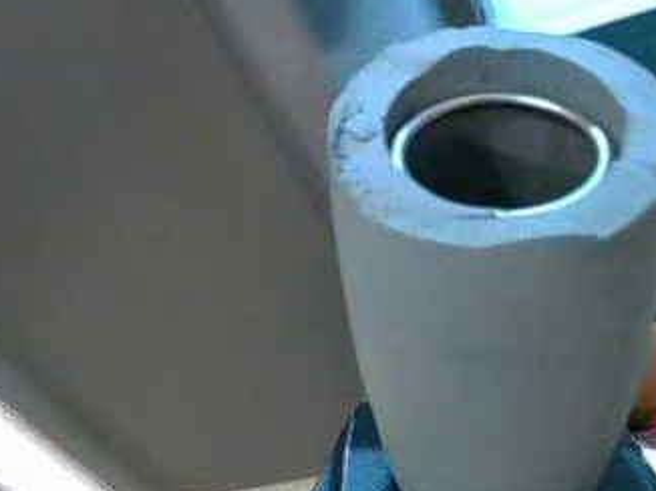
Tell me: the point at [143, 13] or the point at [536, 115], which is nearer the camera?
The point at [536, 115]
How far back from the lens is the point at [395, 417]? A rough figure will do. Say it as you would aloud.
Sixty-four millimetres
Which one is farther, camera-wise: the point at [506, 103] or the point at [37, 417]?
The point at [37, 417]
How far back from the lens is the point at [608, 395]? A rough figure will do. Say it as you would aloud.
Sixty-one millimetres
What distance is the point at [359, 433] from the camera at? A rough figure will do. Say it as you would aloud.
Eighty-one millimetres
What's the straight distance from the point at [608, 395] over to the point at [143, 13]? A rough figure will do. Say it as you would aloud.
Six hundred twenty-nine millimetres
